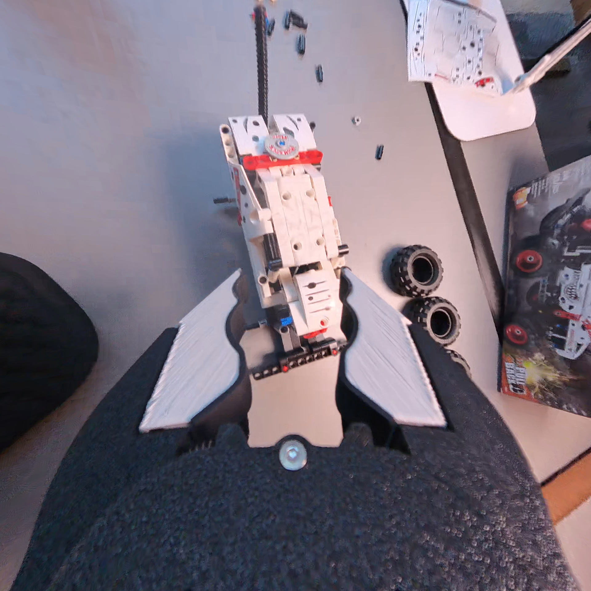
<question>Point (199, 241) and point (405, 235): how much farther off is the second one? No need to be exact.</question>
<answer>6 cm</answer>
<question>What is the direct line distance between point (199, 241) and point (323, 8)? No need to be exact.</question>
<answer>30 cm</answer>
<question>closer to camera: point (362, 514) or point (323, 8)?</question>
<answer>point (362, 514)</answer>
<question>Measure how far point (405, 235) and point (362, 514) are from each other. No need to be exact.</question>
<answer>28 cm</answer>
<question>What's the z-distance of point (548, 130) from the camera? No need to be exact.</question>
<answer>140 cm</answer>
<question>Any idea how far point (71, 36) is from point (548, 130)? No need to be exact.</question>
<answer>214 cm</answer>
